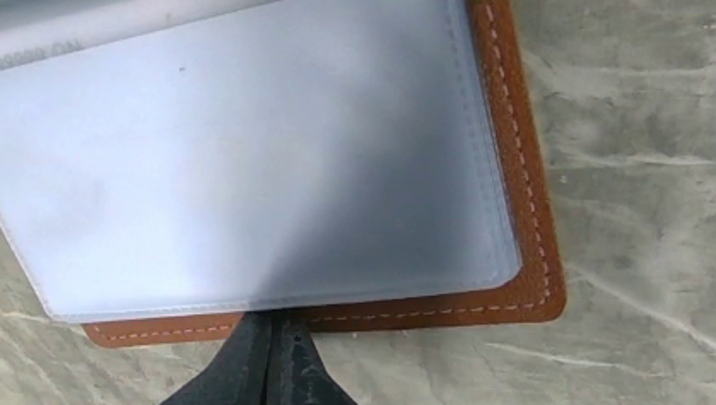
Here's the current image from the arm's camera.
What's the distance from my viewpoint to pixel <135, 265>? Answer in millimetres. 134 millimetres.
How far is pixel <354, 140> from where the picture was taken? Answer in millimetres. 114 millimetres.
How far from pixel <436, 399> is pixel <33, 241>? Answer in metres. 0.086 metres.
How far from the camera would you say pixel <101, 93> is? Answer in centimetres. 11.8 centimetres.
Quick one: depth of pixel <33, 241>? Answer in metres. 0.136 metres.
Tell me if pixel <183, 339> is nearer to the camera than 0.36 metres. Yes.
